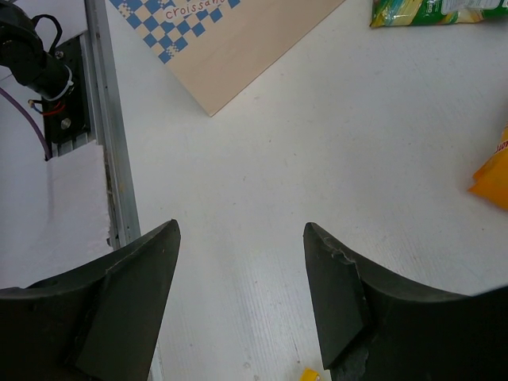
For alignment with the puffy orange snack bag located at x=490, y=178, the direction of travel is right.
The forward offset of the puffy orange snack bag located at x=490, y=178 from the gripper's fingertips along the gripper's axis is 10.0 cm.
